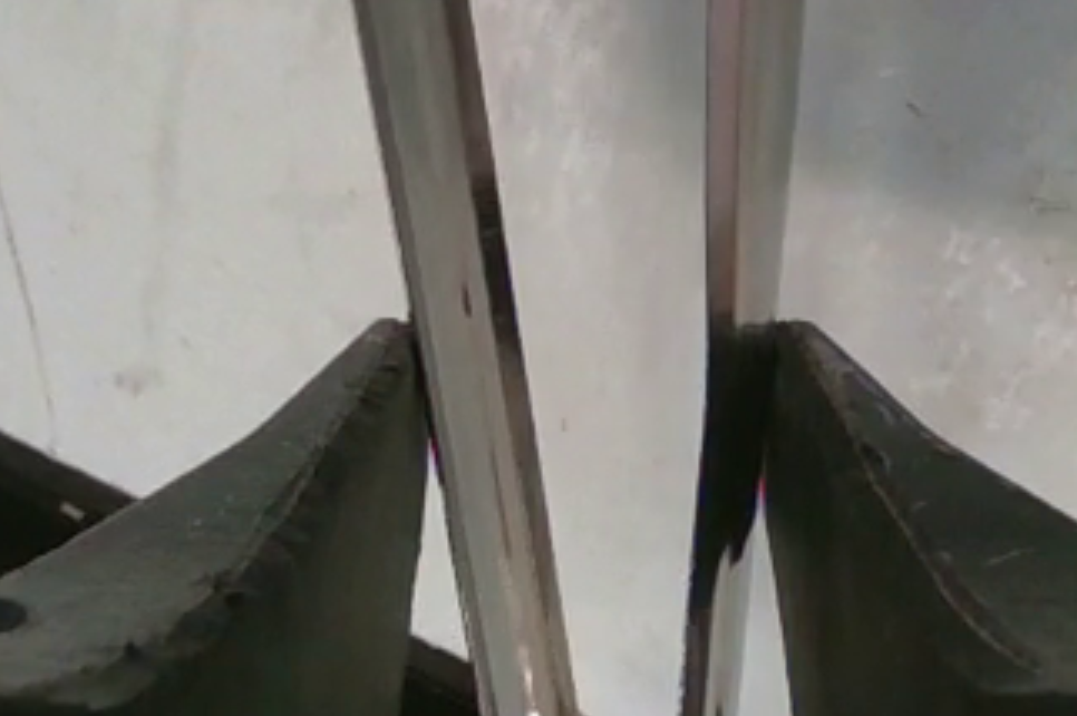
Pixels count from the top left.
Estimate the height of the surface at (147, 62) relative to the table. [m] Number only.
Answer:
0.000
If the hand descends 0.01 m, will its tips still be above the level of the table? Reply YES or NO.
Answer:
YES.
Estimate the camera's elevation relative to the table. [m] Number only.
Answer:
0.152
